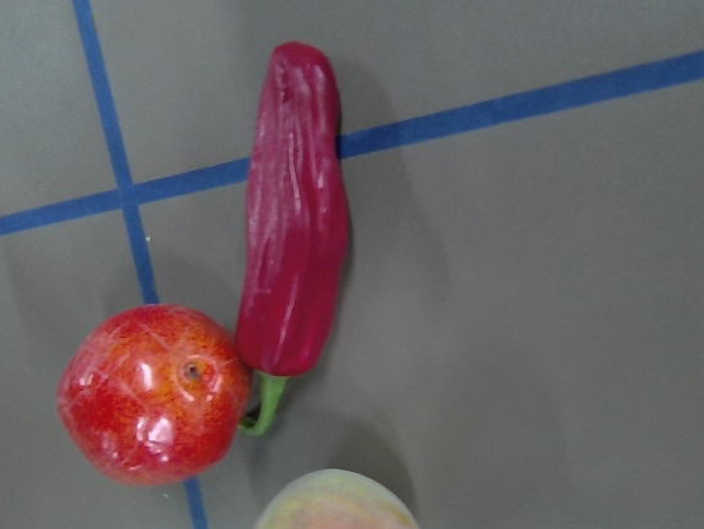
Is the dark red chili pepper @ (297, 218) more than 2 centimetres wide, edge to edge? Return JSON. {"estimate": true}
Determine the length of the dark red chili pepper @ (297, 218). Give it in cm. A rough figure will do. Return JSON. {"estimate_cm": 14}
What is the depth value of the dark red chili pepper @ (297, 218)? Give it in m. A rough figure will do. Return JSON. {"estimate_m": 0.23}
